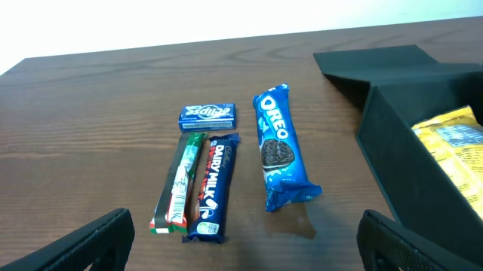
Q1. Is the gripper to the left of the Oreo packet at column 289, row 188 in the image? (yes/no)
A1. yes

Q2. Is the gripper to the left of the yellow packet at column 450, row 134 in the image? (yes/no)
A2. yes

Q3. Is the gripper to the left of the dark blue wrapper at column 207, row 228 in the image? (yes/no)
A3. no

